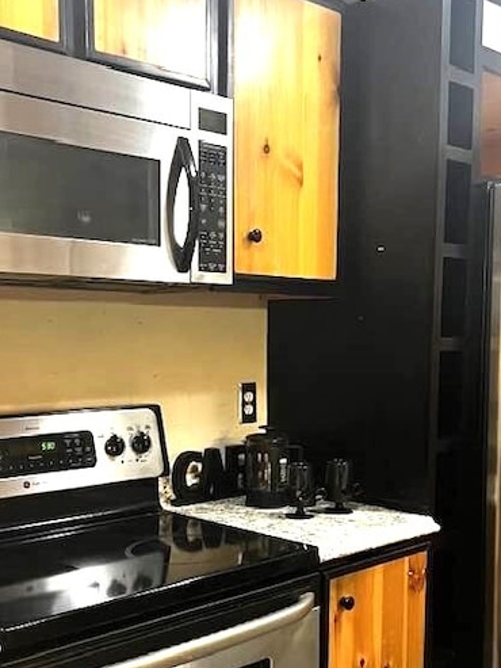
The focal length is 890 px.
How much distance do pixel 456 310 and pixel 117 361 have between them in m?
0.91

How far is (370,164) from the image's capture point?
2439mm

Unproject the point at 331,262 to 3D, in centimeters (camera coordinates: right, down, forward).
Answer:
(22, -19, 241)

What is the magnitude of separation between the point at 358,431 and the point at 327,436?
0.12 meters

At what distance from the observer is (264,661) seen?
177 cm

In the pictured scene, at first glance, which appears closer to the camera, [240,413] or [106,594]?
[106,594]

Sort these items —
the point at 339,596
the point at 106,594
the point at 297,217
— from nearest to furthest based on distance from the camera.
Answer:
the point at 106,594 < the point at 339,596 < the point at 297,217

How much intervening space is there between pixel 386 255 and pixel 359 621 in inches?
37.4

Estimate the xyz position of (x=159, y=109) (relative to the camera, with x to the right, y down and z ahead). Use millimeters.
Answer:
(-191, -468, 1937)

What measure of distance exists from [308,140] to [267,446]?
0.80m

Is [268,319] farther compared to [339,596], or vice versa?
[268,319]

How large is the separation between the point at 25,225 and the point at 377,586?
1128 mm

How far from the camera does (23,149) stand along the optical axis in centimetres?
174

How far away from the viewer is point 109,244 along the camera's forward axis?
1861 mm

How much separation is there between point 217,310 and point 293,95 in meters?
0.61

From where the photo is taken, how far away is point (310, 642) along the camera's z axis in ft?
6.11

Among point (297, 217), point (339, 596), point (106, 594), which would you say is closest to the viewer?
point (106, 594)

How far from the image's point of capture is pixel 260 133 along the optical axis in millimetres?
2216

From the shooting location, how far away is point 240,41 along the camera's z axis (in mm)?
2162

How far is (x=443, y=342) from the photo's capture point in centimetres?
231

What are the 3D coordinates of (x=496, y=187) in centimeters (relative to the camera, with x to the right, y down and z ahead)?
(62, -37, 227)

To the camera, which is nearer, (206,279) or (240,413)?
(206,279)

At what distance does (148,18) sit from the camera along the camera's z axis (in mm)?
1962
